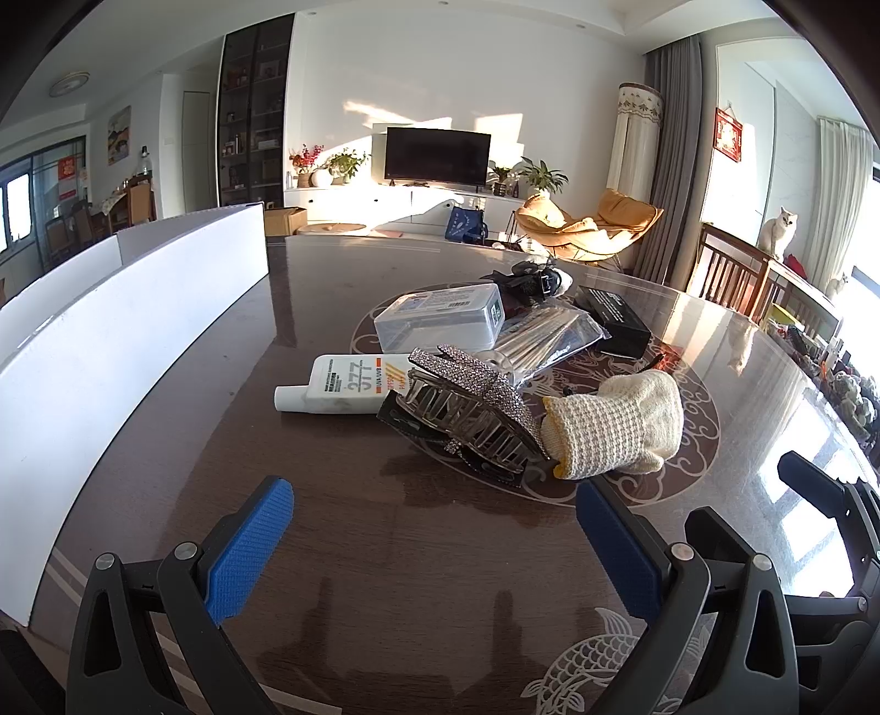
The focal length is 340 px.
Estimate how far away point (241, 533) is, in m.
0.076
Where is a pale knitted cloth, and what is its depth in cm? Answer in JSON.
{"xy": [627, 428], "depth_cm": 15.3}
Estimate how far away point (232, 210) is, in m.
0.310
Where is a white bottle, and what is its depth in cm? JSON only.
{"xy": [344, 383], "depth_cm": 20.3}
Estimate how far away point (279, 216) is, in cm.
232.4
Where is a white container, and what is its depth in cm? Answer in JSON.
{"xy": [466, 316], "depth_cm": 23.1}
